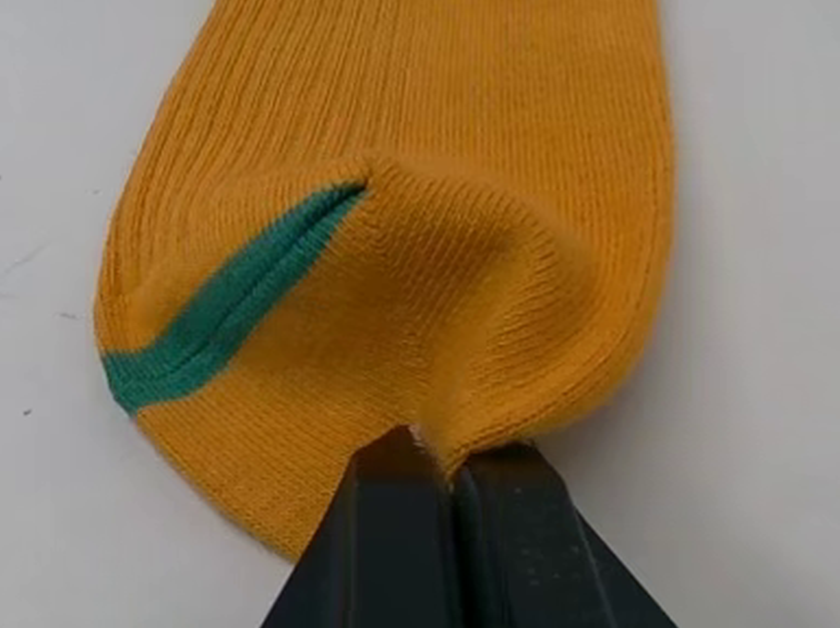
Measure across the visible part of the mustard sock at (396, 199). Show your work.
True span ≈ 7.6 cm
Endpoints: (123, 199), (670, 199)
Span in the image = 670 − 123 = 547 px
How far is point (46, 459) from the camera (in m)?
0.10
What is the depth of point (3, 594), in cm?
9.4
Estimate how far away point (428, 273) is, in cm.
9.4
